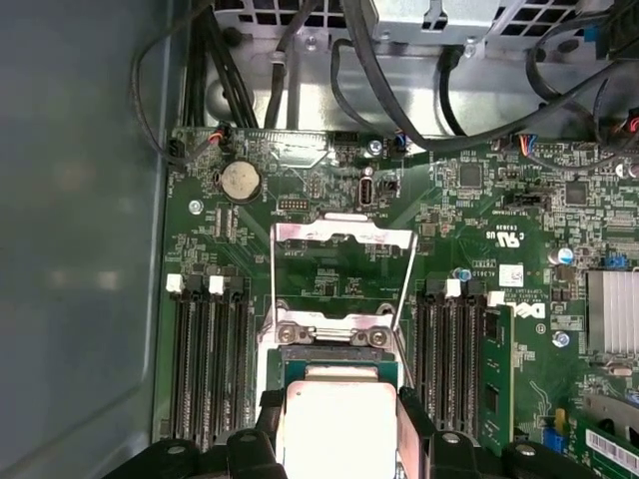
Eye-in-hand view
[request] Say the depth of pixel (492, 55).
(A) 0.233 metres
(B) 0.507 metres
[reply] (A)
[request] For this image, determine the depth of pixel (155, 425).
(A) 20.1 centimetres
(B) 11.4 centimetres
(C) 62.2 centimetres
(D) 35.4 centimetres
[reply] (A)
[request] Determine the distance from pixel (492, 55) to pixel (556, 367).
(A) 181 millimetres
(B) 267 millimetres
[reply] (A)
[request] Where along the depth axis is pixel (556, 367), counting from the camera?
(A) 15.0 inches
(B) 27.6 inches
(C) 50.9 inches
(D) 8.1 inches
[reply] (D)
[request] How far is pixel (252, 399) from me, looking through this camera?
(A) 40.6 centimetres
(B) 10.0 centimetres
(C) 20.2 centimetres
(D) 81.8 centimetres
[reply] (C)
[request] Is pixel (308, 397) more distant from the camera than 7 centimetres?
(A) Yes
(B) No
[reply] (A)
